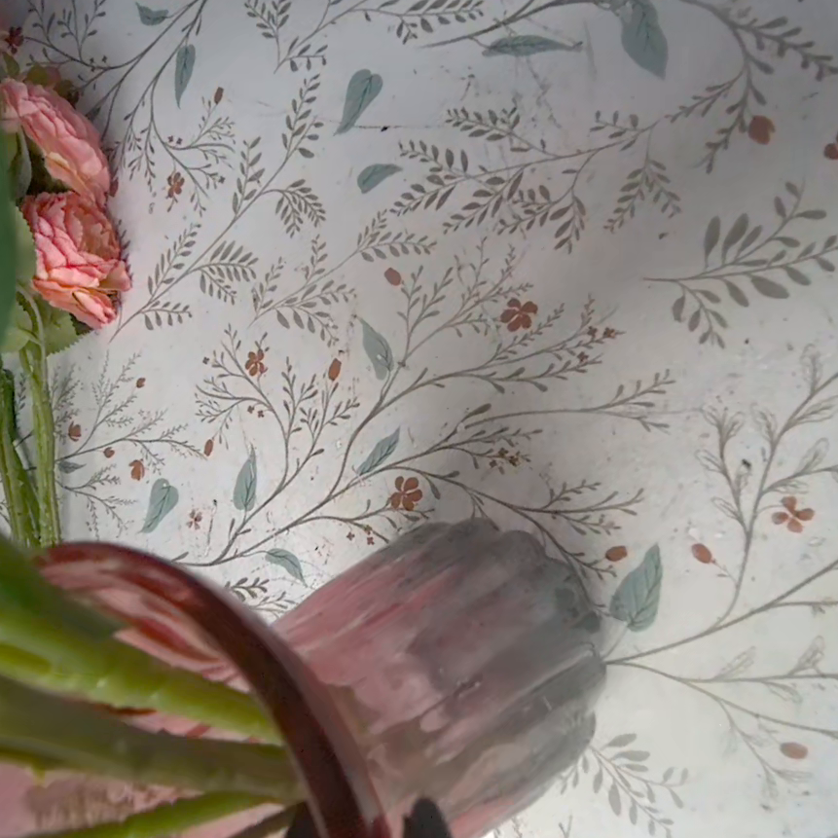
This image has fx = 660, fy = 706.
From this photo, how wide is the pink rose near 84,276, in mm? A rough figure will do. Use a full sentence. The width across the pink rose near 84,276 works out to 47 millimeters.
